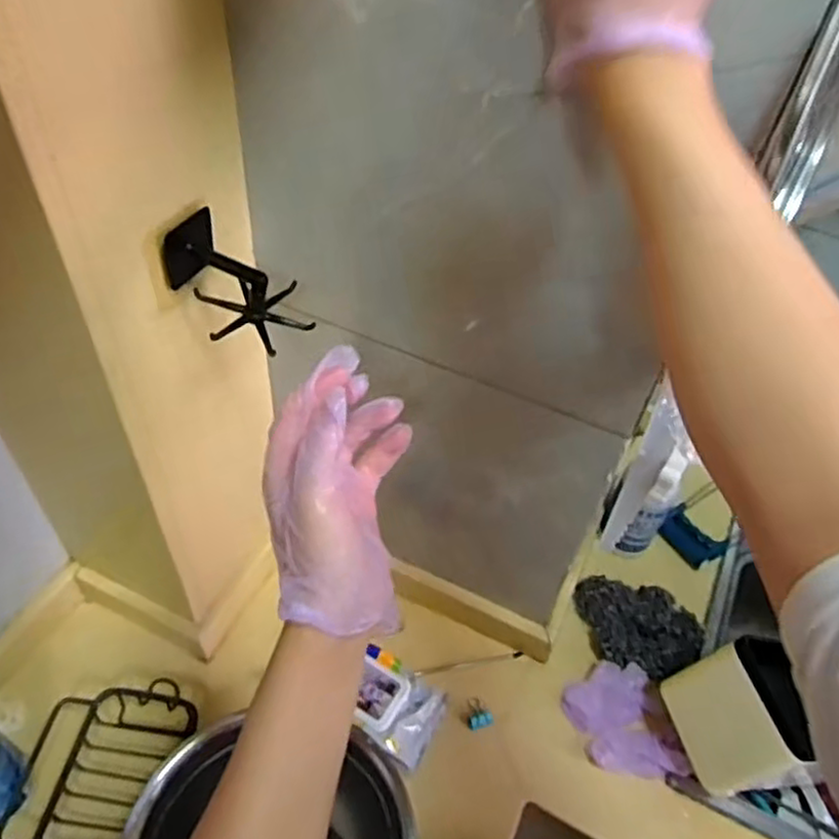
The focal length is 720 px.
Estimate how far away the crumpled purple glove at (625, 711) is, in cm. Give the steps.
Edges: (598, 662), (656, 778)
Physical span ≈ 13.7 cm
Span in the image = √((656 - 598)² + (778 - 662)²) = 130 px
Distance from the camera = focal length × physical span / span in the image = 720 × 13.7 / 130 = 75.9 cm
